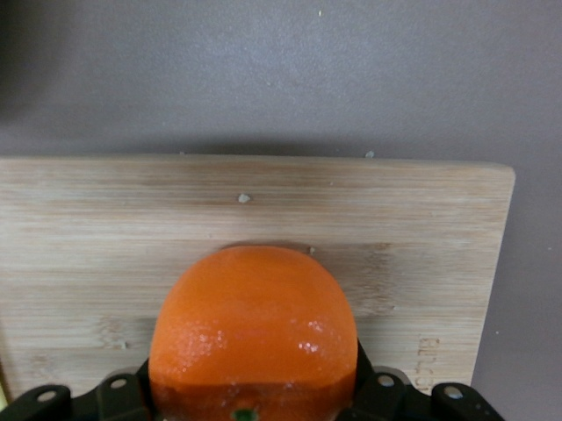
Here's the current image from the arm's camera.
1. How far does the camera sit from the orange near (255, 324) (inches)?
4.1 inches.
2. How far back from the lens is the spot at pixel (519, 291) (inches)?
6.8 inches.
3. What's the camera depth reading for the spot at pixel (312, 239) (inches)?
5.8 inches.
